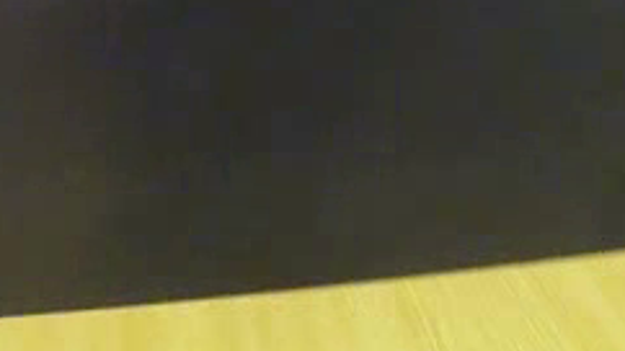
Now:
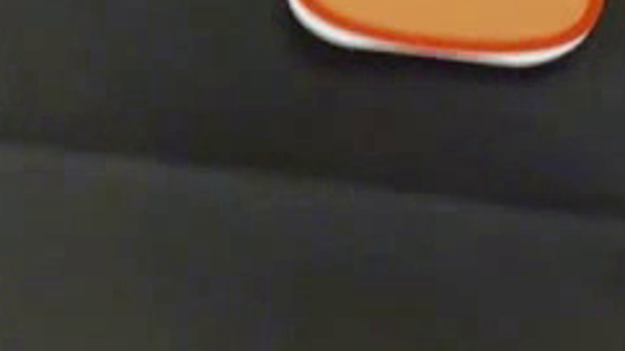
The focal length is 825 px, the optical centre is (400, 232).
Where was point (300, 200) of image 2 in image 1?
out of view
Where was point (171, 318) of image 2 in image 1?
out of view
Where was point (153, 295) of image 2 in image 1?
out of view
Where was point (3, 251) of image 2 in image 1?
out of view
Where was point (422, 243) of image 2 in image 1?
[13, 20]
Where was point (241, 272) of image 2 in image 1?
out of view
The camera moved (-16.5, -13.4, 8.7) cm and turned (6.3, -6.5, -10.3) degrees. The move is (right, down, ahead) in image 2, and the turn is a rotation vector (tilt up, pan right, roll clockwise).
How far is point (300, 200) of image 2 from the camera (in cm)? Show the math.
In image 1: out of view, so can't triangulate
Depth by eye ~ 38.2 cm
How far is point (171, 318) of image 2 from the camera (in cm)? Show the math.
In image 1: out of view, so can't triangulate
Depth by eye ~ 42.6 cm
